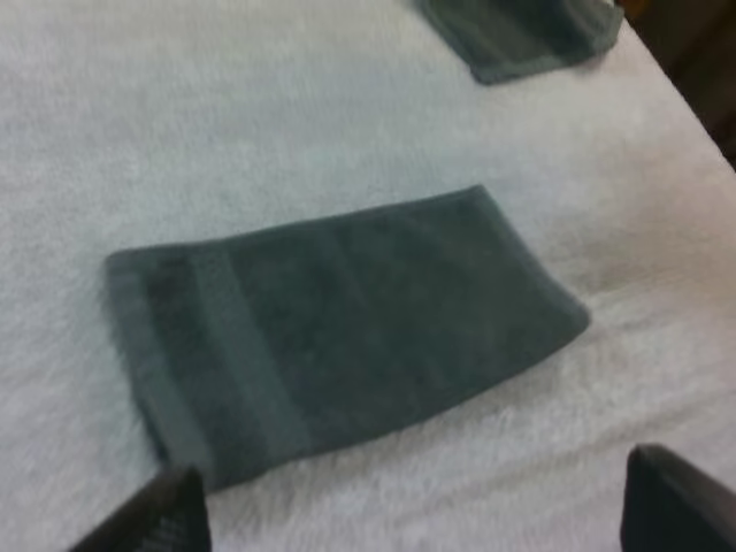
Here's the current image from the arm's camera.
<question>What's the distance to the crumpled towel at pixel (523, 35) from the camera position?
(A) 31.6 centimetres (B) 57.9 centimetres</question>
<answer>(B) 57.9 centimetres</answer>
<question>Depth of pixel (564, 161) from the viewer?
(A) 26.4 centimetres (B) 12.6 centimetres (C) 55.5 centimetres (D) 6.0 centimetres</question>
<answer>(C) 55.5 centimetres</answer>
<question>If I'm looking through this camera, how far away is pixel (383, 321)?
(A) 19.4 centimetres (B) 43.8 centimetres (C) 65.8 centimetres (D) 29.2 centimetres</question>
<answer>(B) 43.8 centimetres</answer>
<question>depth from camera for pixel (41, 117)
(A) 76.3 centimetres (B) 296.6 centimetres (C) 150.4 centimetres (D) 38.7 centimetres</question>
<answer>(D) 38.7 centimetres</answer>
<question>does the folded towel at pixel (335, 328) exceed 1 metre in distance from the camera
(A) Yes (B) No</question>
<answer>(B) No</answer>
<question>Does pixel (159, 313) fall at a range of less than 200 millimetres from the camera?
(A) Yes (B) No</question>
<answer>(B) No</answer>
